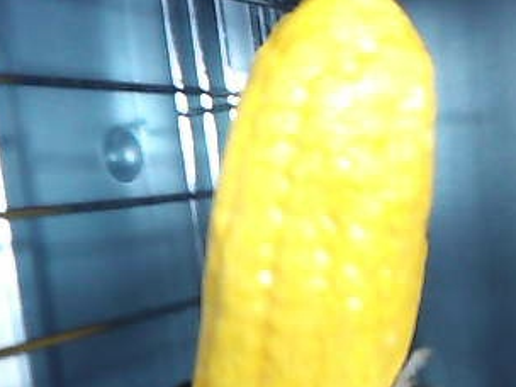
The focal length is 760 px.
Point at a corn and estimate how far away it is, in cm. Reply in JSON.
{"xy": [326, 275], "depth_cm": 10.9}
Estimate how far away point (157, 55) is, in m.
0.27
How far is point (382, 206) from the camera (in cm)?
10.9
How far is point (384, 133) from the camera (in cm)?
10.8
